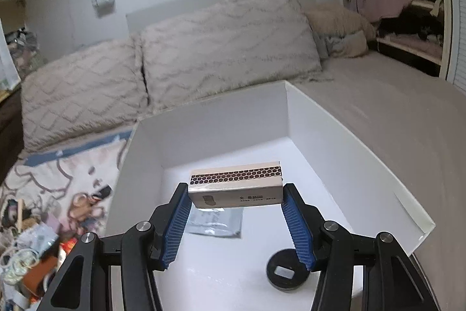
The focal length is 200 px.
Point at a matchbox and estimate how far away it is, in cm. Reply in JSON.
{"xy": [236, 185], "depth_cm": 10.7}
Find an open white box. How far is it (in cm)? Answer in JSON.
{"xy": [356, 143], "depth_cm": 17.7}
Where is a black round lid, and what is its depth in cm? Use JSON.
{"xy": [285, 273], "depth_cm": 16.8}
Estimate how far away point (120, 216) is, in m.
0.169
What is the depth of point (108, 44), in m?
0.604
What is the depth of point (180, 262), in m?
0.209
